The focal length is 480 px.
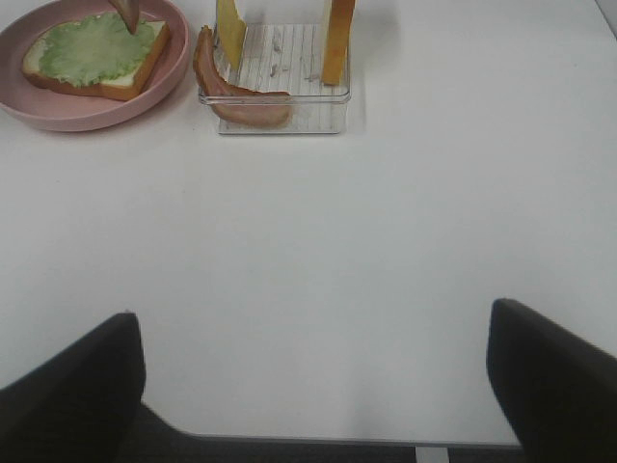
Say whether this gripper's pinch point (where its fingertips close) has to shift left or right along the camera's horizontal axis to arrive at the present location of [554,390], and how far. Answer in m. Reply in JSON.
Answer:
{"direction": "right", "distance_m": 0.047}

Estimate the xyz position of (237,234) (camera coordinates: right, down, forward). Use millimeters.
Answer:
(-56, 16, 376)

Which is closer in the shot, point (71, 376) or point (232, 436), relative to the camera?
point (71, 376)

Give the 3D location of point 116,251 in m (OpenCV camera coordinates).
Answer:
(-0.148, 0.028, 0.372)

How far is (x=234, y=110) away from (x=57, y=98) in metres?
0.189

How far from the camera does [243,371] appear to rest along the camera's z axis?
31.7cm

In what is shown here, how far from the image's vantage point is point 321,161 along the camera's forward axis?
41.5cm

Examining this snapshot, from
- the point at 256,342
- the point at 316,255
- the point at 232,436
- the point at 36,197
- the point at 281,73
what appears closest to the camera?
the point at 232,436

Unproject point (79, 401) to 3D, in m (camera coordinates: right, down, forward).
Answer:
(-0.042, 0.035, 0.090)

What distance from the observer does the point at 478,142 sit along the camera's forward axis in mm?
420

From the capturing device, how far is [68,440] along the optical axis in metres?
0.086

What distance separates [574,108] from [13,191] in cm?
49.2

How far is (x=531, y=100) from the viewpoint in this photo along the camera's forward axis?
44.5 cm

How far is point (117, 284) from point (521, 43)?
43.9 centimetres

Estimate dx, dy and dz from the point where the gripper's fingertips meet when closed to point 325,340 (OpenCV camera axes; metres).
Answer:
(0.011, 0.054, 0.206)

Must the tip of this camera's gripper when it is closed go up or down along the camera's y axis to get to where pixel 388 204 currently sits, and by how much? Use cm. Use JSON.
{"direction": "up", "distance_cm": 3.9}

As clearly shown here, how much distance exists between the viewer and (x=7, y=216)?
394 millimetres

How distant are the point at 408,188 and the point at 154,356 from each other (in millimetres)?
229

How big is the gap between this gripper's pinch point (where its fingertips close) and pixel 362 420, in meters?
0.205

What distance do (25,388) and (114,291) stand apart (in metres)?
0.286

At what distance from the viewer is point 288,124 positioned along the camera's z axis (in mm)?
430

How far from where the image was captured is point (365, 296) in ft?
1.126

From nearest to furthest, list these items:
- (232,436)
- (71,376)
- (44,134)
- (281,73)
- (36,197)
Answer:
(71,376) → (232,436) → (36,197) → (44,134) → (281,73)

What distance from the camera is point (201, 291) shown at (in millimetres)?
350

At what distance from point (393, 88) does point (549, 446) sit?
0.405 m

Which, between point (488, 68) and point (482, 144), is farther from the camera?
point (488, 68)

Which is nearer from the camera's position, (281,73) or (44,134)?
(44,134)
